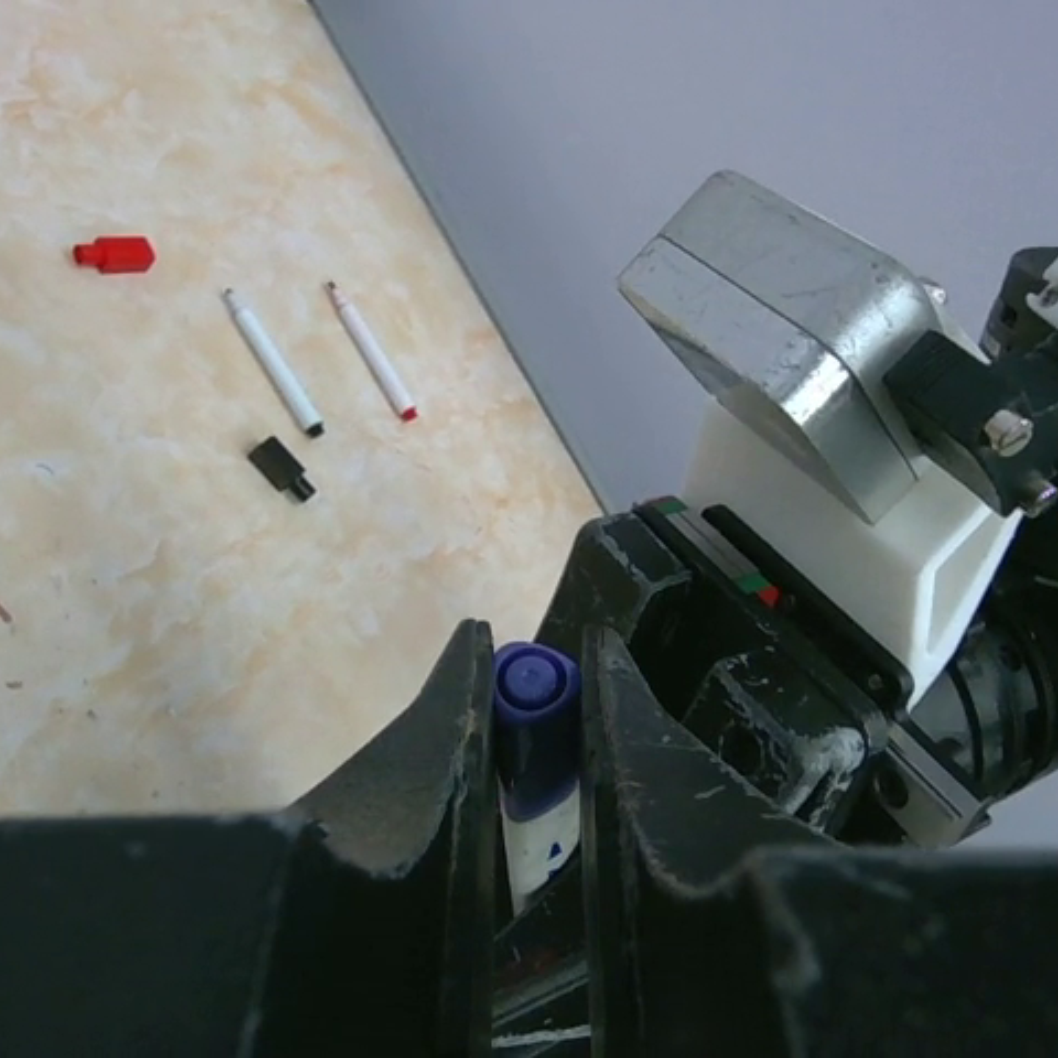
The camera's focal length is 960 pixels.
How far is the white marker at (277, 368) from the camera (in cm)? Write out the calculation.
Physical size ≈ 8.6 cm
Edge pixels: (227, 288), (318, 434)
Size in the image = √((318 − 227)² + (434 − 288)²) = 172 px
Depth = focal length × physical size ÷ size in the image = 960 × 8.6 ÷ 172 = 48.0 cm
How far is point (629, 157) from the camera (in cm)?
61.2
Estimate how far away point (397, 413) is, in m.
0.52
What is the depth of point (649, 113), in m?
0.60
